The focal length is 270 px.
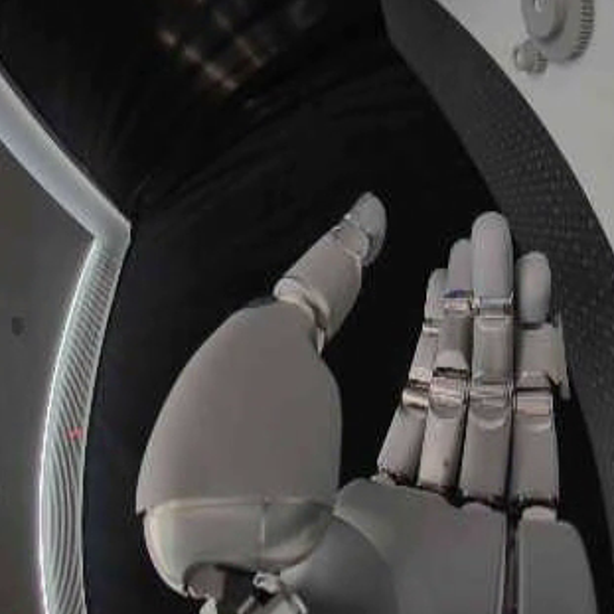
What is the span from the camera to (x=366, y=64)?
3.545ft

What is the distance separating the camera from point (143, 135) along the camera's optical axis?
127.5 cm

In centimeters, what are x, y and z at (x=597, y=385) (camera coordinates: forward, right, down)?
(12.7, 23.4, 5.0)

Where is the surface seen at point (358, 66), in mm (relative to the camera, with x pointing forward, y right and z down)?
(1129, 210, -977)

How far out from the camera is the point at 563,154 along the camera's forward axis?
0.12 metres

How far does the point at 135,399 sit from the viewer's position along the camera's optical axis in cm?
110.1

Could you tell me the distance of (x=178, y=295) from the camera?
1.15 meters

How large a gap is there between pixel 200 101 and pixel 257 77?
1.051ft

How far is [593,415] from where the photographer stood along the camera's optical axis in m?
0.13

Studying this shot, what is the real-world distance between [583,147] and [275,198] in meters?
1.05

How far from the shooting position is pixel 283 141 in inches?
46.46

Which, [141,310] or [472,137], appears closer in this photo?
[472,137]

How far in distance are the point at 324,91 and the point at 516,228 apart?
1257mm

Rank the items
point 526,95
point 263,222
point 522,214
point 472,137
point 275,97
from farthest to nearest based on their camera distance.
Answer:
point 275,97 → point 263,222 → point 472,137 → point 522,214 → point 526,95

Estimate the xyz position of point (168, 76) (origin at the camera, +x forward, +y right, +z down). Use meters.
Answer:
(1.087, -0.730, -0.912)

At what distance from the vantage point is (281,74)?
1247 millimetres

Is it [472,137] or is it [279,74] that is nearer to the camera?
[472,137]

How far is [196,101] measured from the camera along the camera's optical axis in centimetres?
125.2

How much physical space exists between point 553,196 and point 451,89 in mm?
238

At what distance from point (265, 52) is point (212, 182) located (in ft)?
1.96

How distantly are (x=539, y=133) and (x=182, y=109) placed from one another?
5.255 feet

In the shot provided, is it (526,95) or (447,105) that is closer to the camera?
(526,95)

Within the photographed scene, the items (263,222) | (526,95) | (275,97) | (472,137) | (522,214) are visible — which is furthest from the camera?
(275,97)
